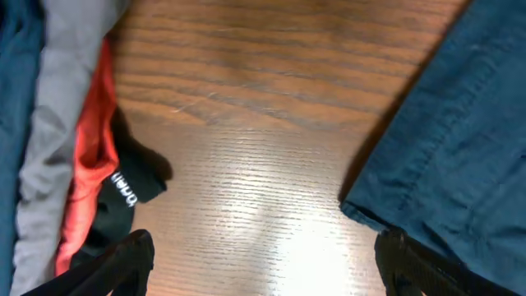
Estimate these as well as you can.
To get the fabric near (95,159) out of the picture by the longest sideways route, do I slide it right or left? Right.
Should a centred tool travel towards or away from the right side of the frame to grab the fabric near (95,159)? Away from.
